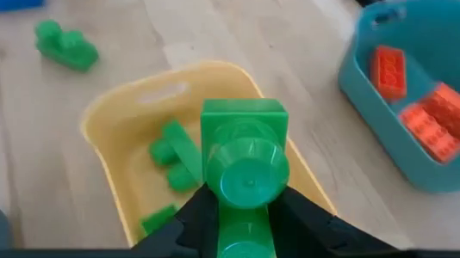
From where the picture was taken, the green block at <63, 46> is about 29.9 cm away.
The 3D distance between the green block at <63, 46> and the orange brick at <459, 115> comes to 43.2 cm.
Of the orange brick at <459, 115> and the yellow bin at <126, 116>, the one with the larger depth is the orange brick.
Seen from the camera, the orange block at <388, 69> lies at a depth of 32.0 cm.
